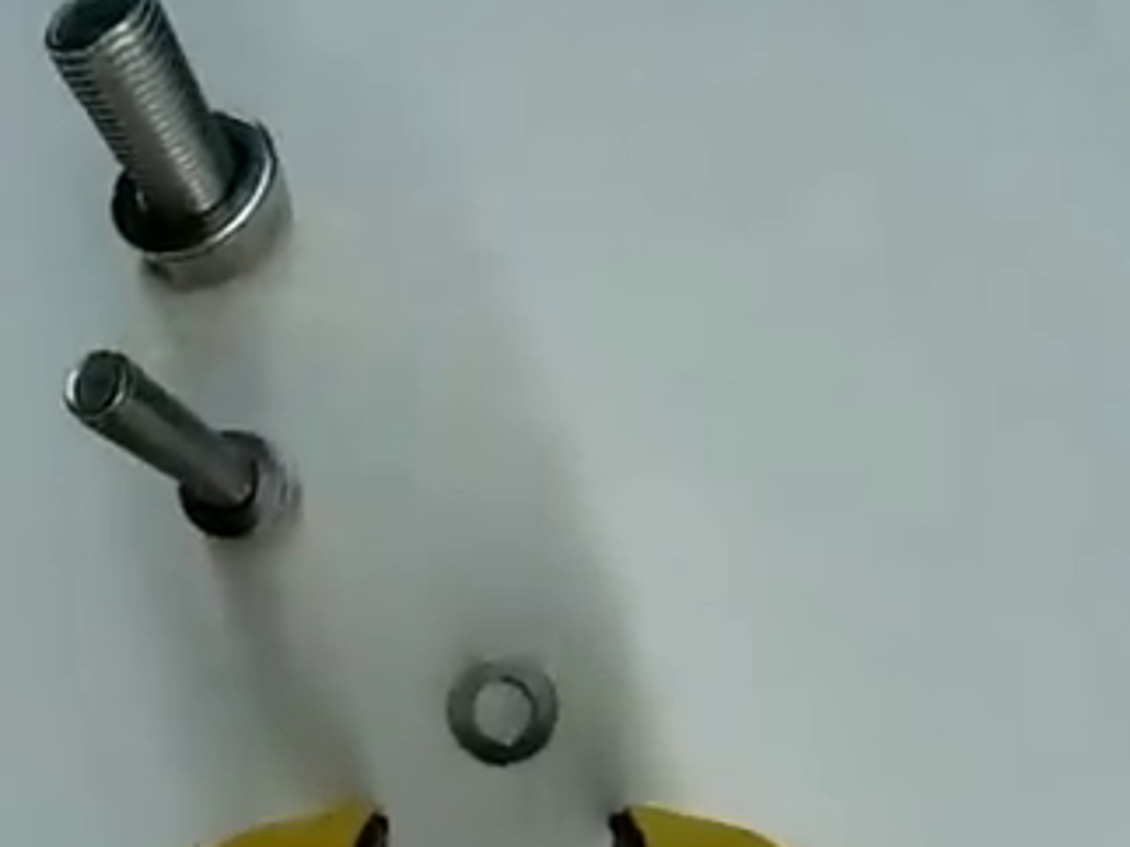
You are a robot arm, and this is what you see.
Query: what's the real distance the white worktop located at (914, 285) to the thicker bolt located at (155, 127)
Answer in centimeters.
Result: 16.3 cm
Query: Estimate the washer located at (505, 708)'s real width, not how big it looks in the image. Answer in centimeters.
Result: 2.0 cm
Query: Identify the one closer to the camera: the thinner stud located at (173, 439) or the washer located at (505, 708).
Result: The thinner stud
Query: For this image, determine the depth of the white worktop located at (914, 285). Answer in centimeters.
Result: 14.6 cm
